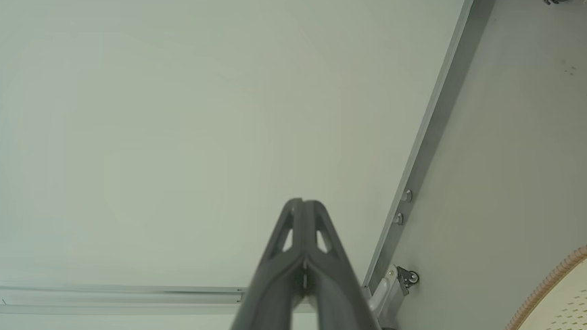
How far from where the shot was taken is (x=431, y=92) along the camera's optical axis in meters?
0.777

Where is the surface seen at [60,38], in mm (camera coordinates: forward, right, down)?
(653, -461, -249)

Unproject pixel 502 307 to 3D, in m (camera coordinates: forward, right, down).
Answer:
(0.611, 0.397, 0.270)

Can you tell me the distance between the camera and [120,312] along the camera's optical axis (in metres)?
0.892

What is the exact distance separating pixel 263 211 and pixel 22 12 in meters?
0.670

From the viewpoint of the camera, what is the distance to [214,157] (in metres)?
0.816

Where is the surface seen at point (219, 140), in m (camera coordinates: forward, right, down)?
(0.795, -0.178, -0.056)

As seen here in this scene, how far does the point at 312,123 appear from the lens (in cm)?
79.4

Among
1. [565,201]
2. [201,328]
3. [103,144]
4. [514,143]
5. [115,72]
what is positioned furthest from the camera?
[201,328]

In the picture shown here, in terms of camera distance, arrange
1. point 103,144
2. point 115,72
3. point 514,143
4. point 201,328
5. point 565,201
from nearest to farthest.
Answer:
point 565,201 → point 514,143 → point 115,72 → point 103,144 → point 201,328

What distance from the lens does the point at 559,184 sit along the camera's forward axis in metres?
0.521

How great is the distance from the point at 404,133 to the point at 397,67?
0.167 meters

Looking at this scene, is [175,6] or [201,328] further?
[201,328]

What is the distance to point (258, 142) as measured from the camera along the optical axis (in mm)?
805

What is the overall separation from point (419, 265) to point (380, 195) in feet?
0.726

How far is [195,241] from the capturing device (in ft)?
3.102

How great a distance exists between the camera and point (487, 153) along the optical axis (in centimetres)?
68.5

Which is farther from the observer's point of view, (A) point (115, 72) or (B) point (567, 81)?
(A) point (115, 72)

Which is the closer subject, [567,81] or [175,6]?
[567,81]

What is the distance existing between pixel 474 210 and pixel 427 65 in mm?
335

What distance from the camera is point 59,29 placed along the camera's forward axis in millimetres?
645

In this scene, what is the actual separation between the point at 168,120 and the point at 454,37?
651 mm

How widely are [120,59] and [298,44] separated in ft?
1.209
